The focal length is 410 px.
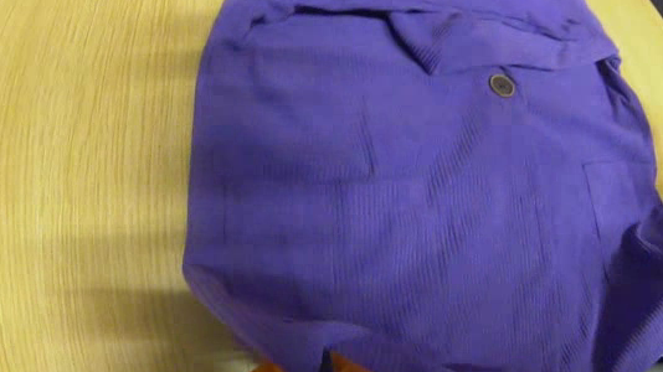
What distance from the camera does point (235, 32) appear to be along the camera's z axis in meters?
0.255

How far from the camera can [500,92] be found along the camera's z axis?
0.953ft

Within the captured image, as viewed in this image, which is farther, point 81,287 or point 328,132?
point 328,132

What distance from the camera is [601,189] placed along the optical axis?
11.23 inches

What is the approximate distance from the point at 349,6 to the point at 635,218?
0.323 m

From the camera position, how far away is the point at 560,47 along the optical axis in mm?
326

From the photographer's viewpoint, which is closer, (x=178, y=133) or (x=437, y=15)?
(x=178, y=133)

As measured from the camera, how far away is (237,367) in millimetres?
197

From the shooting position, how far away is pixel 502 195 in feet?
0.851

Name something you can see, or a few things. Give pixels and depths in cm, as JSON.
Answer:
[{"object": "wooden table", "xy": [14, 156], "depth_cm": 20.0}, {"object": "purple button-up shirt", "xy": [411, 206], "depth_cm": 24.2}]

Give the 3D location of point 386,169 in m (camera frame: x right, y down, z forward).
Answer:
(0.035, -0.012, 0.247)

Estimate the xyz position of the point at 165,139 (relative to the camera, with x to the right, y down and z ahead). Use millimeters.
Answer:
(-102, -34, 228)

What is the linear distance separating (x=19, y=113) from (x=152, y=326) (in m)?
0.190

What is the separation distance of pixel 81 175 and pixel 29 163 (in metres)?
0.043

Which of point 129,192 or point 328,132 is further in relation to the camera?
point 328,132

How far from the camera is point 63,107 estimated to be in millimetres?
218

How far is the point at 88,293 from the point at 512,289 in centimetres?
26.6

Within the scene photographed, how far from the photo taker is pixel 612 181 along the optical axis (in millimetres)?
291
